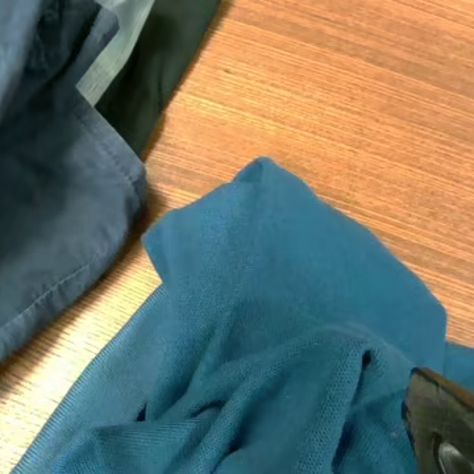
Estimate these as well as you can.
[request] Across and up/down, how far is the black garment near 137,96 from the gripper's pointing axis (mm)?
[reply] left: 39mm; up: 34mm
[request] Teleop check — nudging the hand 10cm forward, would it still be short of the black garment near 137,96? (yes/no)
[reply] yes
